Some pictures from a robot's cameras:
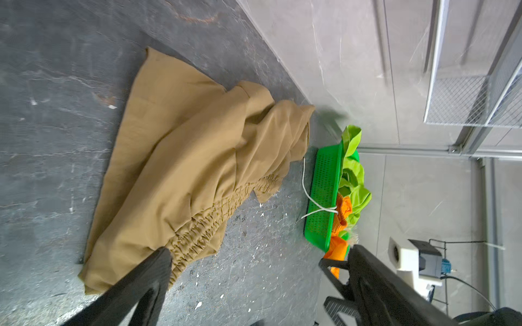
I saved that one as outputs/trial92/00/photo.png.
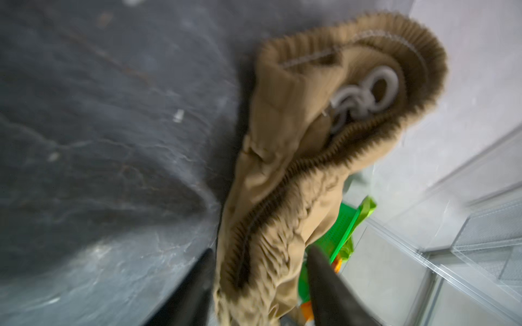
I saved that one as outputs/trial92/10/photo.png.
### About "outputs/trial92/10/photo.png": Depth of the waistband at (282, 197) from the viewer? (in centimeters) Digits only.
9.0

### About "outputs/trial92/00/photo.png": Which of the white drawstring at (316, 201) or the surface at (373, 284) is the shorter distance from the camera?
surface at (373, 284)

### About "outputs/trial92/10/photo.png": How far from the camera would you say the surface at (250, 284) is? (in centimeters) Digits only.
8.7

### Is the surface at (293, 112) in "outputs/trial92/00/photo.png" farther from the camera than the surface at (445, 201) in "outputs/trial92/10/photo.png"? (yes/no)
no

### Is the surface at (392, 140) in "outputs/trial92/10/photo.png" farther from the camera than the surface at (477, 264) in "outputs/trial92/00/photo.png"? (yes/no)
no

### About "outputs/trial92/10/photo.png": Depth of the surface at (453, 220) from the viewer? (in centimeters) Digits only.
52.9

